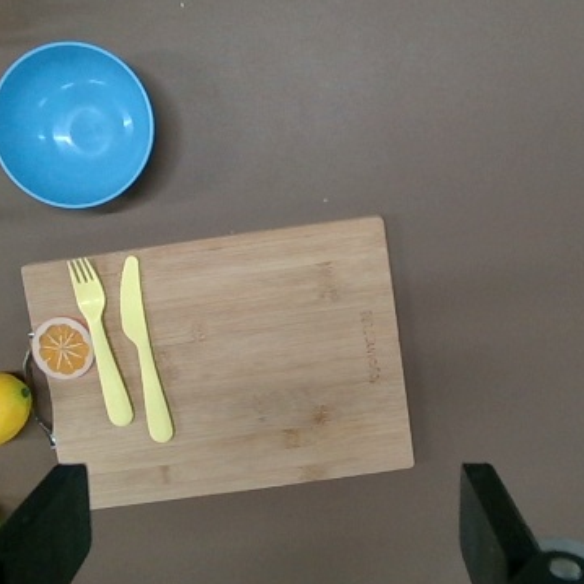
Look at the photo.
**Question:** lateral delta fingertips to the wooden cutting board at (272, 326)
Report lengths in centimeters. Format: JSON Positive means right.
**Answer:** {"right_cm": -3.0}

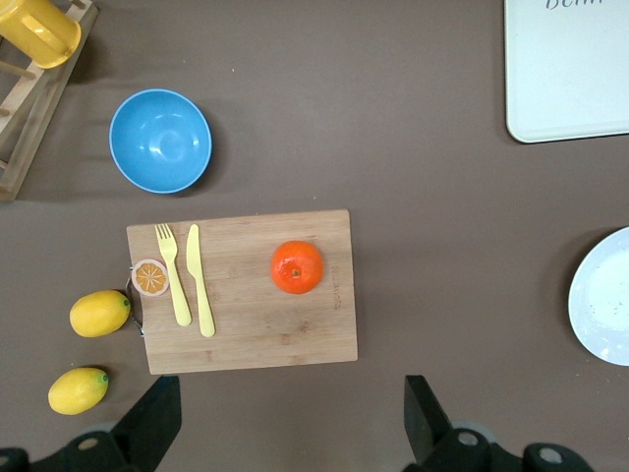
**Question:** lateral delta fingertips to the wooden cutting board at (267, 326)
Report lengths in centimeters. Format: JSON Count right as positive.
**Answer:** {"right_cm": -6.7}

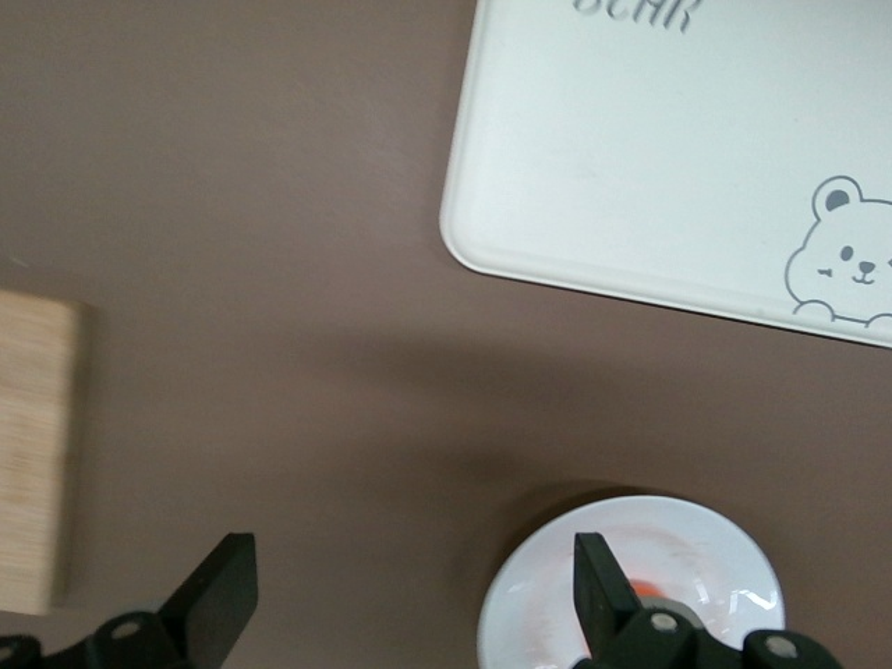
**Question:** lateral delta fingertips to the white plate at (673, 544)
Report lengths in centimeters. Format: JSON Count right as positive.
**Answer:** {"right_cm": 17.8}

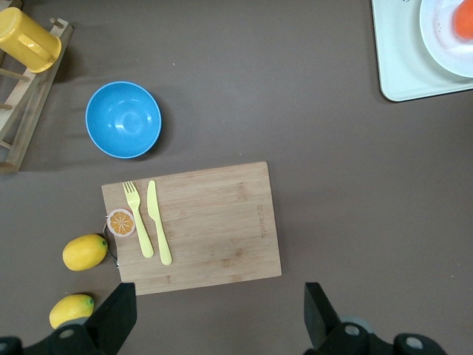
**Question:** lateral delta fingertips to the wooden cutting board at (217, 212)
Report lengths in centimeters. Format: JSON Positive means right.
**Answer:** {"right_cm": -3.2}

